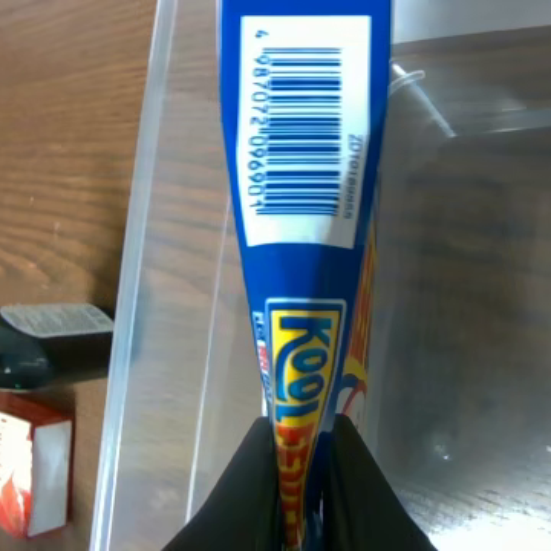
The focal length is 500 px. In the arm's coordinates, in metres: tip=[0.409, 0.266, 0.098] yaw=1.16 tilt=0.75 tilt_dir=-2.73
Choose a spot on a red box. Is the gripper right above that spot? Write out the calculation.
Red box: pixel (19, 435)
Where the gripper would land: (463, 381)
Offset right in the picture ~ -0.249 m
Offset up in the picture ~ -0.051 m
Picture right, in the arm's axes = (cos(yaw), sin(yaw)) = (cos(1.16), sin(1.16)) = (0.399, 0.917)
Picture up, in the arm's axes = (-sin(yaw), cos(yaw)) = (-0.917, 0.399)
Move = offset right * picture right + offset up * picture up = -0.249 * (0.399, 0.917) + (-0.051) * (-0.917, 0.399) = (-0.053, -0.249) m
New position = tip + move = (0.409, 0.266) + (-0.053, -0.249) = (0.356, 0.017) m
Distance to move = sqrt((-0.053)**2 + (-0.249)**2) = 0.255 m
Lined up (within 0.02 m)? 0.255 >= 0.02, so no
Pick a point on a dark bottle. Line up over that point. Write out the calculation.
Dark bottle: pixel (22, 346)
Where the gripper would land: (463, 381)
Offset right in the picture ~ -0.182 m
Offset up in the picture ~ 0.008 m
Picture right, in the arm's axes = (cos(yaw), sin(yaw)) = (cos(1.16), sin(1.16)) = (0.399, 0.917)
Picture up, in the arm's axes = (-sin(yaw), cos(yaw)) = (-0.917, 0.399)
Move = offset right * picture right + offset up * picture up = -0.182 * (0.399, 0.917) + 0.008 * (-0.917, 0.399) = (-0.080, -0.164) m
New position = tip + move = (0.409, 0.266) + (-0.080, -0.164) = (0.329, 0.102) m
Distance to move = sqrt((-0.080)**2 + (-0.164)**2) = 0.182 m
Lined up to begin with (within 0.02 m)? 0.182 >= 0.02, so no
